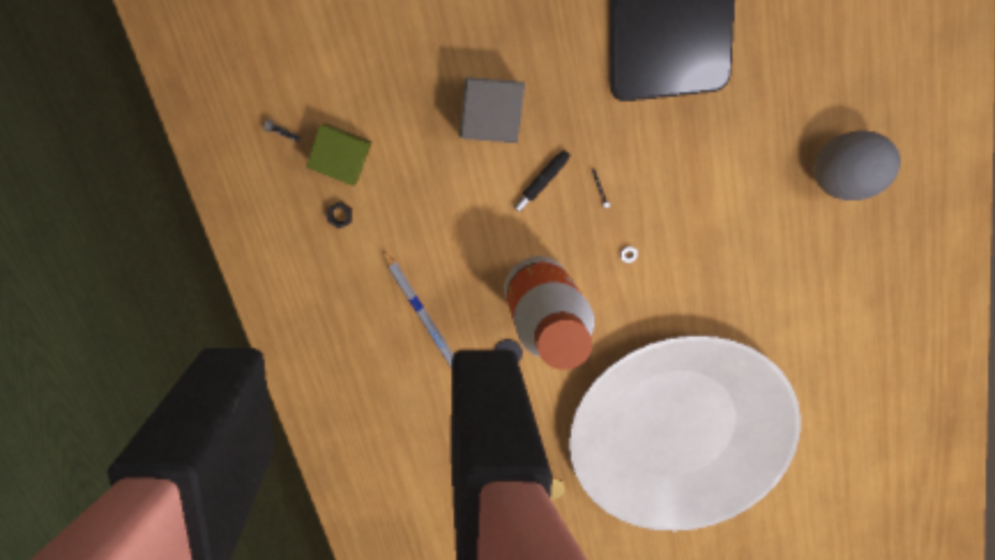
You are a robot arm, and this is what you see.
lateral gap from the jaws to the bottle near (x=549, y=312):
7.9 centimeters right
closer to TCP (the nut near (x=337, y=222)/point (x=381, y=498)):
the nut near (x=337, y=222)
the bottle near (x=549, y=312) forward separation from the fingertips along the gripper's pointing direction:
22.7 centimeters
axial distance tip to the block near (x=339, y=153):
29.6 centimeters
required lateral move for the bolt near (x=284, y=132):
left
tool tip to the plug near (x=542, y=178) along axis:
30.6 centimeters
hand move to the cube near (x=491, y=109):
4.7 centimeters right, 2.1 centimeters up, 28.2 centimeters forward
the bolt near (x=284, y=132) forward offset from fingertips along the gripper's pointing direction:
31.4 centimeters
